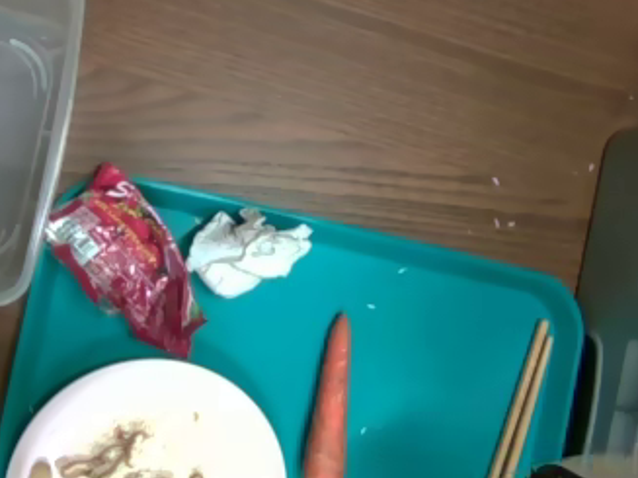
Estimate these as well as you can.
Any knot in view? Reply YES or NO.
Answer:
NO.
Give the pixel coordinates of a red wrapper.
Answer:
<127, 254>
Which is nearest the camera out of the point at <443, 162> and the point at <162, 324>?
Answer:
The point at <162, 324>.
